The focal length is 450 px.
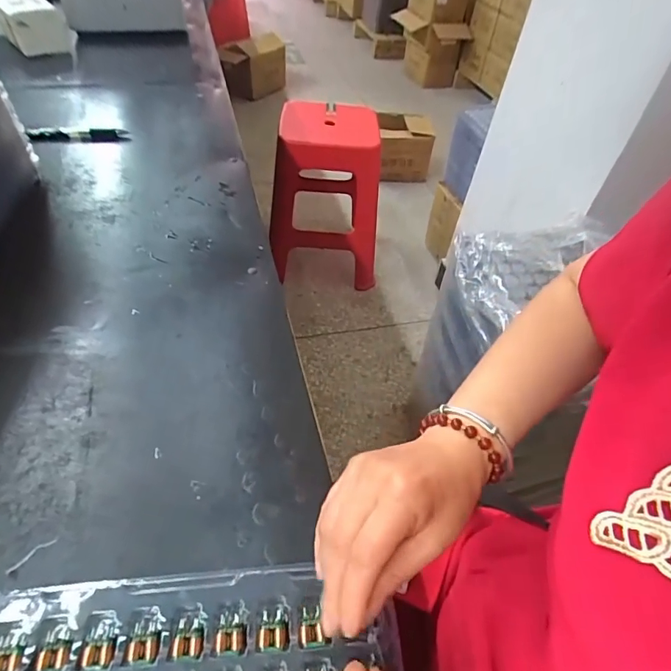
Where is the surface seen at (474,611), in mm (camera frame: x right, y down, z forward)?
(92, 184, 298)

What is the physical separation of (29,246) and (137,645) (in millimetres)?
438

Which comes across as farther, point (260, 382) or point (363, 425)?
point (363, 425)

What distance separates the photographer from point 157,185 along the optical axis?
588mm

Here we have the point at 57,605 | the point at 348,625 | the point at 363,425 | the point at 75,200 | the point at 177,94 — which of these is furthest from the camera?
the point at 363,425

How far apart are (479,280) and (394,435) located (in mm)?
548

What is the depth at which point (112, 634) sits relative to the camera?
0.25m

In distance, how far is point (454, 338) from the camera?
0.87 m

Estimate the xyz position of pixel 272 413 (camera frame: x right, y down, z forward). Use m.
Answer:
(-0.051, 0.063, 0.364)

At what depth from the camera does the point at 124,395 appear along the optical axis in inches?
14.67

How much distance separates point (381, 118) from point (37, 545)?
6.744 ft

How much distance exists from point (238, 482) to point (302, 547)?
6.5 cm

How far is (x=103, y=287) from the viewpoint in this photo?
45.3 centimetres

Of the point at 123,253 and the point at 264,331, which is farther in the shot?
the point at 123,253

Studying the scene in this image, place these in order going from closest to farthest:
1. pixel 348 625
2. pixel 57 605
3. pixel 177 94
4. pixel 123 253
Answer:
pixel 348 625
pixel 57 605
pixel 123 253
pixel 177 94

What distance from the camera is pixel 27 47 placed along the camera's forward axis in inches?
34.74

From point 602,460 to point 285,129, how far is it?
1.24 metres

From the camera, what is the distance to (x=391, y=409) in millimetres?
1219

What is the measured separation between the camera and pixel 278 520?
30.5cm

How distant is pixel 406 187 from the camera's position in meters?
2.02

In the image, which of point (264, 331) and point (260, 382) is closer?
point (260, 382)

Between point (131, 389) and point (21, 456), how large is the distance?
0.286 feet

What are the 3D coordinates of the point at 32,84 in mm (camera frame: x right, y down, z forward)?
(-563, -466, 835)
